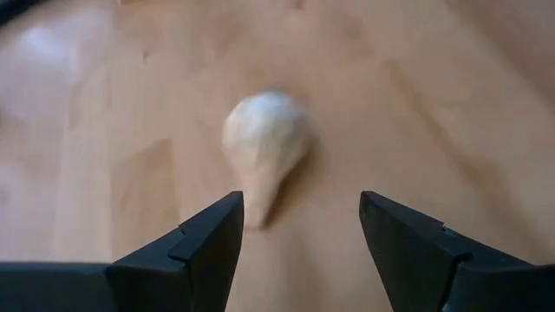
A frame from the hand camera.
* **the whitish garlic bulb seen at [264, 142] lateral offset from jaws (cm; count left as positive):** 1.7
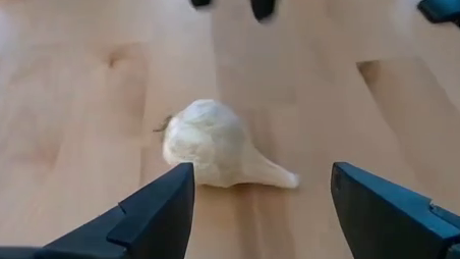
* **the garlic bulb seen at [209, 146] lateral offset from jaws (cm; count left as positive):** 2.1
